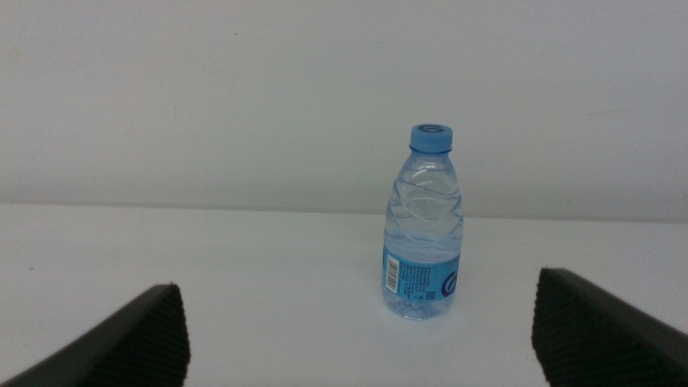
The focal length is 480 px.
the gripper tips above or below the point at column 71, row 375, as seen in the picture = above
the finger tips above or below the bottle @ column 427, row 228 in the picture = below
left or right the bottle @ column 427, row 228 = right
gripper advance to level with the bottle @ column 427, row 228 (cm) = 23.9
